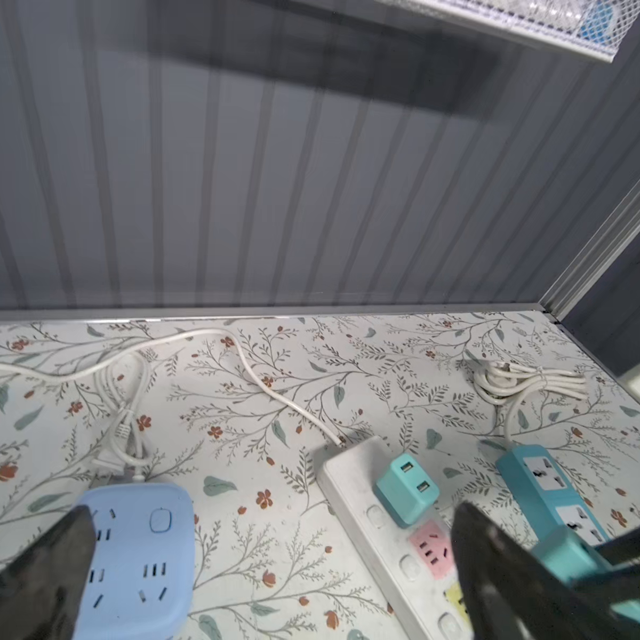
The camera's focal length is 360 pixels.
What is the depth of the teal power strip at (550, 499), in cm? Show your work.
Physical span ≈ 6.0 cm
Opposite edges: (526, 517), (572, 485)
Span in the image = √((572 - 526)² + (517 - 485)²) = 56 px
Depth = focal length × physical span / span in the image = 360 × 6.0 / 56 = 38.6 cm
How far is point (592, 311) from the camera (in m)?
0.68
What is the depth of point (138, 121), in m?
0.37
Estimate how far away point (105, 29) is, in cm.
31.8
